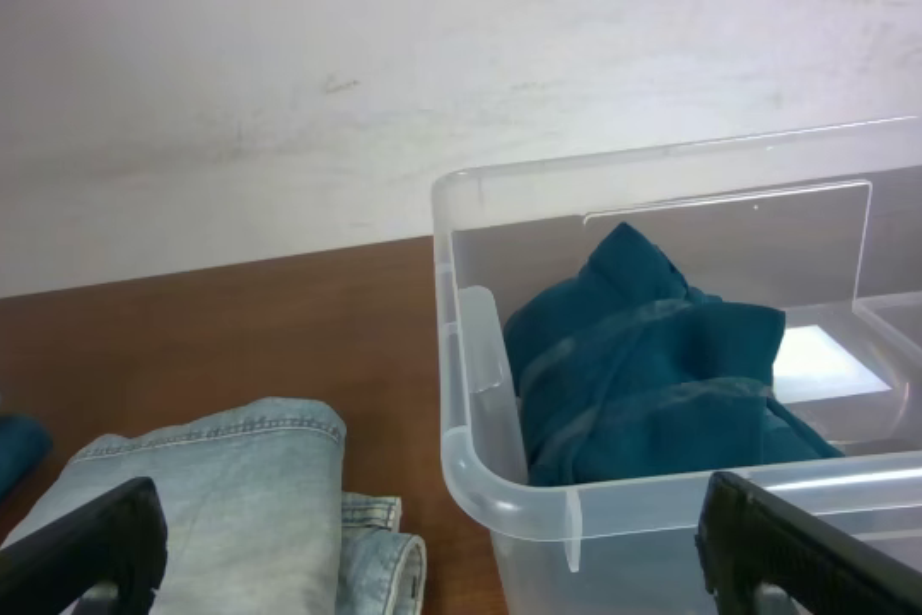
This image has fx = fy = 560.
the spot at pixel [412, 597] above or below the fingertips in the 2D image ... below
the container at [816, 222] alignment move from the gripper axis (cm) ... 26 right; 4 down
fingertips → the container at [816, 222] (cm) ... 39
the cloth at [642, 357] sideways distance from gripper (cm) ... 10 right
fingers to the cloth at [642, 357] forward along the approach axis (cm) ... 17
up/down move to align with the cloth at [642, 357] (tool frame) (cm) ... 7 down
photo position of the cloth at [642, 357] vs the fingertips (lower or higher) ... higher
